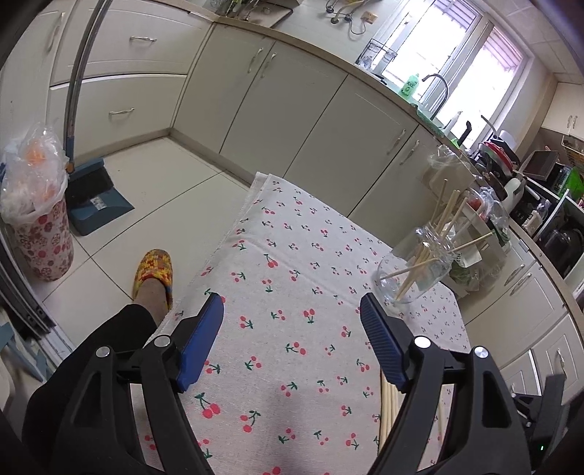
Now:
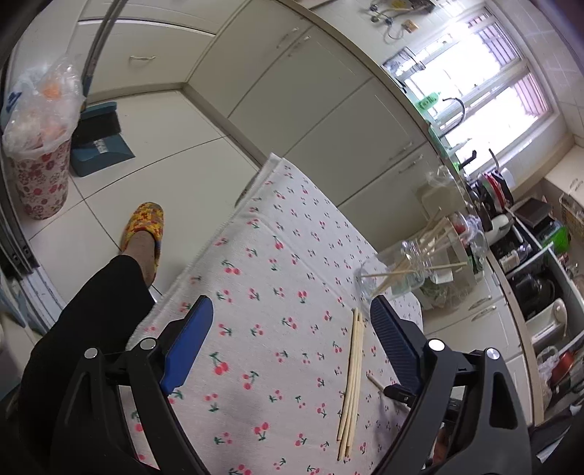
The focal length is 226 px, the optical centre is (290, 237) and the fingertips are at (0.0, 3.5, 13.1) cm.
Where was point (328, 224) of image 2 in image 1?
[331, 231]
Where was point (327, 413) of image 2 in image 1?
[359, 444]
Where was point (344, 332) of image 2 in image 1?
[369, 346]
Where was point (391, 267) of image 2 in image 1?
[411, 261]
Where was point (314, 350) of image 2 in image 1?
[332, 375]
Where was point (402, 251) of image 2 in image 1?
[419, 240]
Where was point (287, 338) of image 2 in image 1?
[295, 366]
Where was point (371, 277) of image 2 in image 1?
[392, 277]
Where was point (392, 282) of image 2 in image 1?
[417, 277]
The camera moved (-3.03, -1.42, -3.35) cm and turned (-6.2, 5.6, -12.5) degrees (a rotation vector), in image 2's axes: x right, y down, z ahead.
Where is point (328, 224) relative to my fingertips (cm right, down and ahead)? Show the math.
In image 1: (331, 231)
Lens distortion: small
Corrected for the turn = (331, 231) rotated by (6.2, -5.6, 12.5) degrees = (312, 213)
Disparity in x = 312 - 328 = -16 px
Pixels from centre = 312 - 290 = 22 px
Depth = (focal length · move right - pixels from centre · move ahead) / disparity = (226 · (-3.03) - 22 · (-3.35)) / (-16) = (-684.78 - (-73.7)) / (-16) = -611.08 / (-16) = 38.2 cm
Right of the camera = (x - centre x) · depth / focal length = (328 - 290) · 38.2 / 226 = 6.4 cm
Down from the camera = (y - centre y) · depth / focal length = (224 - 237) · 38.2 / 226 = -2.2 cm
Offset = (right, down, depth) - fingertips = (6.4, -2.2, 38.2) - (0.0, 3.5, 13.1) = (6.4, -5.7, 25.1) cm
Between the fingers? no
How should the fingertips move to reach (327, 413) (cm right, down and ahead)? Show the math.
In image 1: (359, 444)
Lens distortion: too large to triangulate
Depth by eye ≈ 17.9 cm
Right of the camera ≈ 3.8 cm
Down from the camera ≈ 18.3 cm
Offset = (right, down, depth) - fingertips = (3.8, 18.3, 17.9) - (0.0, 3.5, 13.1) = (3.8, 14.8, 4.8) cm
Between the fingers? no
